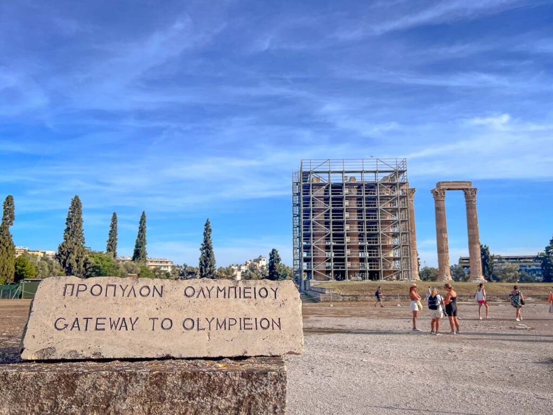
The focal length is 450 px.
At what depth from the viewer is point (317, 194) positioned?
228 feet

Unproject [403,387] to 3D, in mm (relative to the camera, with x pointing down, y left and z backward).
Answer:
(2850, -2010, -7117)

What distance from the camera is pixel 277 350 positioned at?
4309 mm

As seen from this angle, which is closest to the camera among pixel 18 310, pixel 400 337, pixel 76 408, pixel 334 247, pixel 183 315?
pixel 76 408

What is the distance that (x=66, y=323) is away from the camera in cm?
422

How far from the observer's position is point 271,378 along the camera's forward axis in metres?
3.65

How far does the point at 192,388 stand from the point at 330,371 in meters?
5.21

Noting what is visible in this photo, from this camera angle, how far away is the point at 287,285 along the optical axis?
15.5 ft

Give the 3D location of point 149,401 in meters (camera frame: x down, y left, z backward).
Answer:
(1.54, 1.01, -3.55)

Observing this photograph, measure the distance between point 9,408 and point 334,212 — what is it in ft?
221

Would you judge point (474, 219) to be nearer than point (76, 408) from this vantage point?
No

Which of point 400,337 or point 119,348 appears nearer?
point 119,348

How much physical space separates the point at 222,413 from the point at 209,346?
76 centimetres

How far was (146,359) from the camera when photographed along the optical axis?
414 cm

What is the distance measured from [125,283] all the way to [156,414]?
55.6 inches

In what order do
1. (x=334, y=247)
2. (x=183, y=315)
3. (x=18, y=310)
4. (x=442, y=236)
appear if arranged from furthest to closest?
(x=334, y=247)
(x=442, y=236)
(x=18, y=310)
(x=183, y=315)

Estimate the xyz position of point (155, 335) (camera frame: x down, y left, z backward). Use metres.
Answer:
(1.20, 1.14, -4.22)

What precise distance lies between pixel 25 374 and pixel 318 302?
3261 centimetres

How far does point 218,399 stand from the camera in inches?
141

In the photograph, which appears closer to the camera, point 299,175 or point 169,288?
point 169,288

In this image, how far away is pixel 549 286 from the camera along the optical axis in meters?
43.8

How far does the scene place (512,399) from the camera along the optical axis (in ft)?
21.1

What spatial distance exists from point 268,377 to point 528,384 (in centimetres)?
571
